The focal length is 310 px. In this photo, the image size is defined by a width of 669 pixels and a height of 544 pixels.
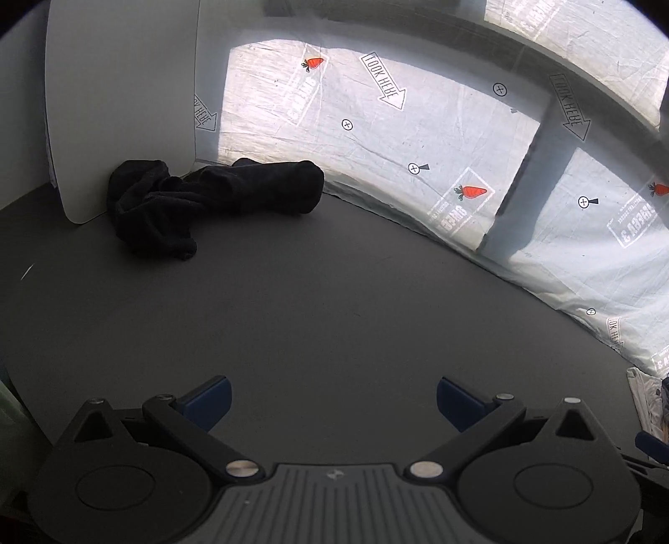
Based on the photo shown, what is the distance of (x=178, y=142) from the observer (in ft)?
2.034

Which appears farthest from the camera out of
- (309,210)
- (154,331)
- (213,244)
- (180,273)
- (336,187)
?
(336,187)

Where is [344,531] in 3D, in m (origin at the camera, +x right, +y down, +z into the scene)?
(0.002, 0.040, 0.044)

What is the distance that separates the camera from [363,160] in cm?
70.0

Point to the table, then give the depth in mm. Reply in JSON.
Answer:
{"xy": [335, 293], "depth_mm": 504}

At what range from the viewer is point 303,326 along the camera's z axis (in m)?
0.441

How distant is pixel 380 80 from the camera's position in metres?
0.547

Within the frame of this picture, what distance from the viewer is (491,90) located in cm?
45.4

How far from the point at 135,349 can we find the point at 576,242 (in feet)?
2.822

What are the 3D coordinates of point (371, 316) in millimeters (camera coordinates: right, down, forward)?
(58, 20, 485)

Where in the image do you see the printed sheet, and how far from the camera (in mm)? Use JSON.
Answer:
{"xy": [418, 138], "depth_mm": 602}

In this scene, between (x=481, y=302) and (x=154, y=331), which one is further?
(x=481, y=302)

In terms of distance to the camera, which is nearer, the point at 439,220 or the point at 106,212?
the point at 106,212

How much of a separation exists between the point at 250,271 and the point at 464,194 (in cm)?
48.8

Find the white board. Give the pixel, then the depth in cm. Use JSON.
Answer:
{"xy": [121, 105], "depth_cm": 42.8}

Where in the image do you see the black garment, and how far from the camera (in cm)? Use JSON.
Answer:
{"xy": [209, 201], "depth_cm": 53.4}

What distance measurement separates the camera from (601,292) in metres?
0.569

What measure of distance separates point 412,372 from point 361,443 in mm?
137

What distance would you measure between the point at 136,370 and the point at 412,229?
0.635m

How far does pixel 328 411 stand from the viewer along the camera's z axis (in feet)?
1.163

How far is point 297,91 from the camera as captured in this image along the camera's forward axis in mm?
632
